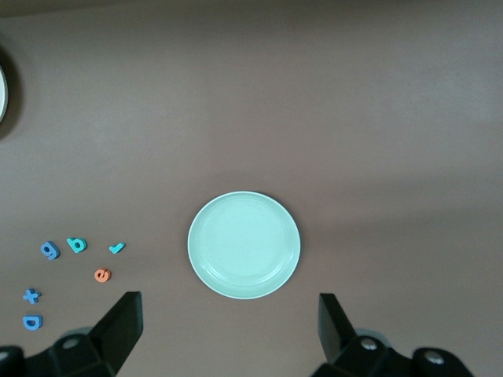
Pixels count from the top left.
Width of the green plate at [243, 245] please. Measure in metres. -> Around 0.199 meters across.
